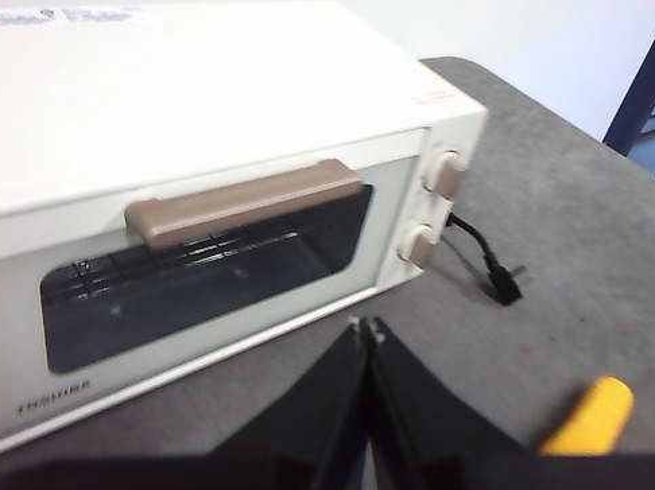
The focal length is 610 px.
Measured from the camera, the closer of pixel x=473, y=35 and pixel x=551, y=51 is pixel x=473, y=35.
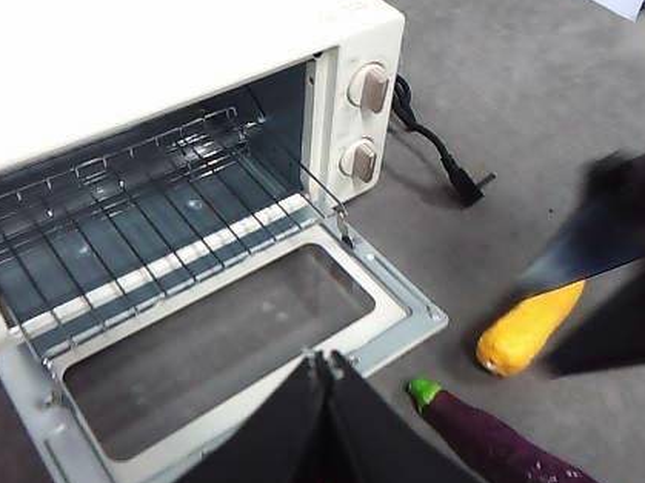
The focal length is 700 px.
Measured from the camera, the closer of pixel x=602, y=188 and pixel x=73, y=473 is pixel x=602, y=188.
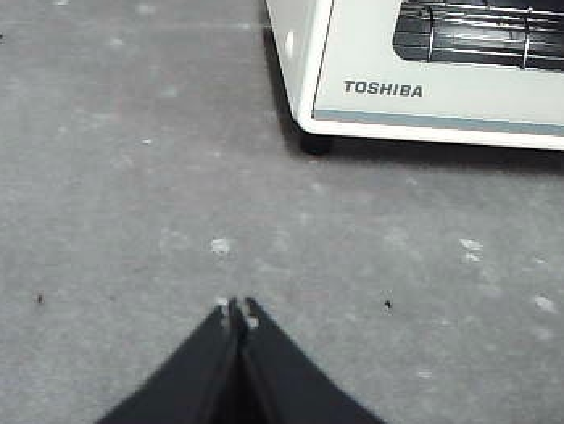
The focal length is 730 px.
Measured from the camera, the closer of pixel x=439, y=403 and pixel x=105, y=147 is pixel x=439, y=403.
